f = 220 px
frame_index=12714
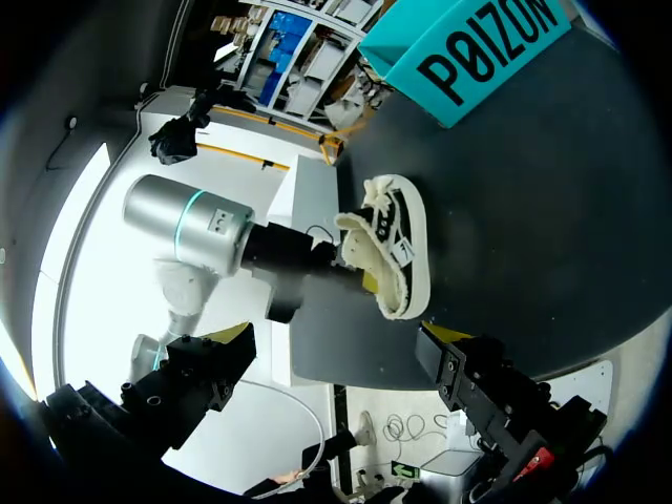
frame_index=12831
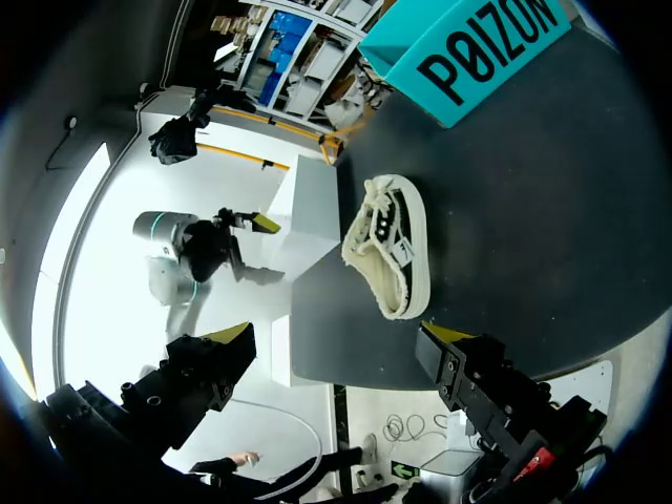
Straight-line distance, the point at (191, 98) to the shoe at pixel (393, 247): 2.917 metres.
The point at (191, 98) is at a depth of 1.735 metres.
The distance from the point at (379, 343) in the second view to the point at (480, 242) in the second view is 0.252 metres.
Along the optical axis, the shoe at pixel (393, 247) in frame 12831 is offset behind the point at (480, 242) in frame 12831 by 0.060 metres.
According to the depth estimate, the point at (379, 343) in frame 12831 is 0.381 metres from the camera.
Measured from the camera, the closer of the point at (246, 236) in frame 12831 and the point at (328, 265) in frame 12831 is the point at (328, 265) in frame 12831.
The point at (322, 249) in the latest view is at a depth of 0.622 metres.
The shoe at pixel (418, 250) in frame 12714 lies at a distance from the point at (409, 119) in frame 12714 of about 0.308 metres.
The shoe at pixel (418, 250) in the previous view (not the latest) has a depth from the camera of 0.328 metres.
